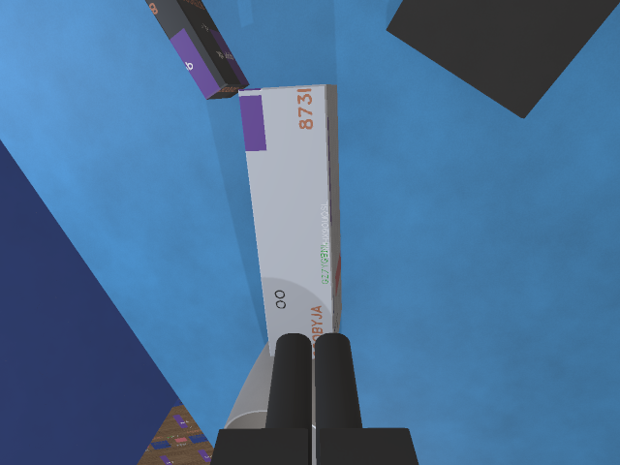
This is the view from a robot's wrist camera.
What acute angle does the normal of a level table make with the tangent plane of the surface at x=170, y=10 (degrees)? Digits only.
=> 90
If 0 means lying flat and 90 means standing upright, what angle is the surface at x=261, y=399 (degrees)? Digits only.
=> 90
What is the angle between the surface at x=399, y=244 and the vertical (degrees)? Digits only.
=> 90
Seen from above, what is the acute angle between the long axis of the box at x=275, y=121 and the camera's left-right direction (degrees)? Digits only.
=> 87
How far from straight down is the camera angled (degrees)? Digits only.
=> 24
